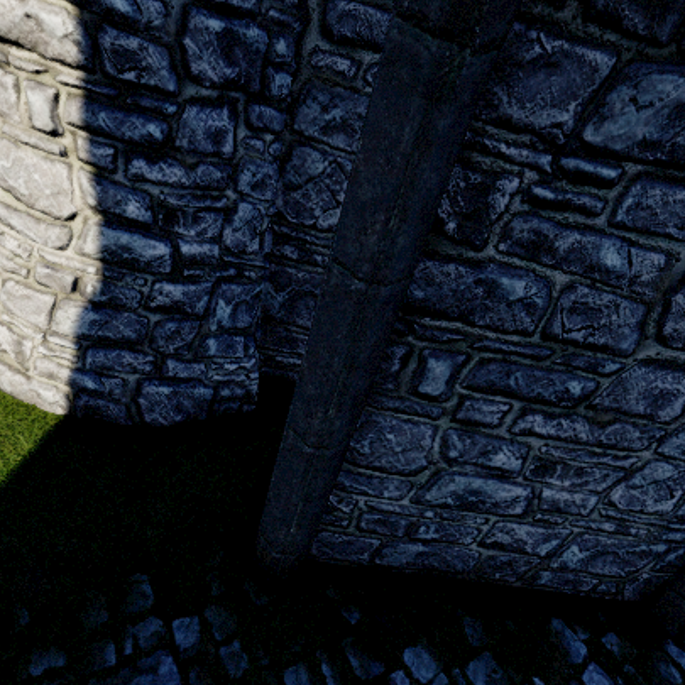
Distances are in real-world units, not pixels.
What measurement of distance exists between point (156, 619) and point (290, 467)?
5.64 feet

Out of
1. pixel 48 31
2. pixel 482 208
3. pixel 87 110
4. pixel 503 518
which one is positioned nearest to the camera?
pixel 482 208

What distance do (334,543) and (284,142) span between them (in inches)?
145

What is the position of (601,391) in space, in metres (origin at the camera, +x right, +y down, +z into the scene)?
(1.78, 0.34, 3.68)

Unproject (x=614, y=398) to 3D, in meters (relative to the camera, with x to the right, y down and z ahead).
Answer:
(1.89, 0.39, 3.72)

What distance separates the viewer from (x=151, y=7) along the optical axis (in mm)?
3926

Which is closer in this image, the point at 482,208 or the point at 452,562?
the point at 482,208

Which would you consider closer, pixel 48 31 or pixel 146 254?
pixel 48 31

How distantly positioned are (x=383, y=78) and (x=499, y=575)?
456cm

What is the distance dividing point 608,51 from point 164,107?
3.23 metres

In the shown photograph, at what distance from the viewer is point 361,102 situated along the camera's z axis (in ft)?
15.9

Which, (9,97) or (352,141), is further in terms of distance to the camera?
(352,141)

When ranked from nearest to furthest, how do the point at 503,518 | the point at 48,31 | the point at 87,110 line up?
the point at 48,31 → the point at 87,110 → the point at 503,518

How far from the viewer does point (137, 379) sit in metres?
5.55

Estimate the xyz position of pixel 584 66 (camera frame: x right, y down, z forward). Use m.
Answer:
(1.08, -1.23, 2.44)

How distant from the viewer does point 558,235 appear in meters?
2.98

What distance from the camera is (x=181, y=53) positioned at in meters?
4.21

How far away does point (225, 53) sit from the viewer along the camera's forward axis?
4.35 m

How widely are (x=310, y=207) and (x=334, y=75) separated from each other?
121cm

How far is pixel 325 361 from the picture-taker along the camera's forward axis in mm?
3283

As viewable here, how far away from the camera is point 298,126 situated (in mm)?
4961

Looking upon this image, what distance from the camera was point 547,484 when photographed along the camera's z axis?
169 inches

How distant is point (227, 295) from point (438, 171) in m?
3.29
